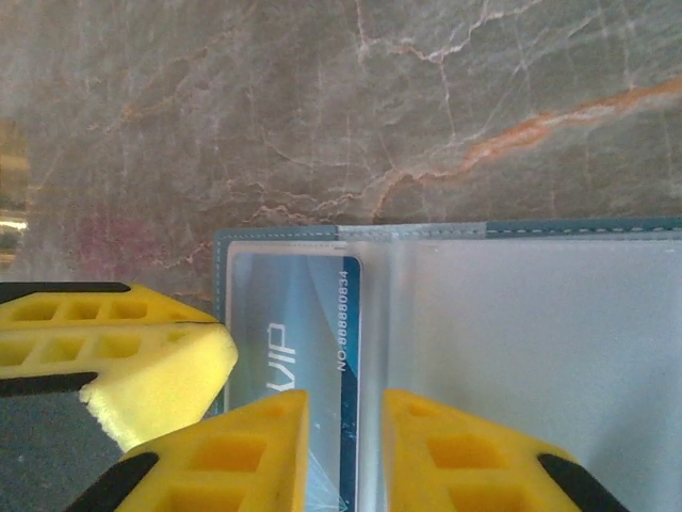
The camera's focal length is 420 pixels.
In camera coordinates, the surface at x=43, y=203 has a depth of 289 mm.
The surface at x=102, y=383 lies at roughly 93 mm from the camera.
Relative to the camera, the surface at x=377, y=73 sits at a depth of 121 mm.
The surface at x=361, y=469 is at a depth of 112 mm.
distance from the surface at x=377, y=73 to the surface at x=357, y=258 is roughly 54 mm
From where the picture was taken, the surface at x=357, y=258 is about 120 mm away.
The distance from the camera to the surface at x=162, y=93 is 195 mm.
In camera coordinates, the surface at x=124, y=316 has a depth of 124 mm.
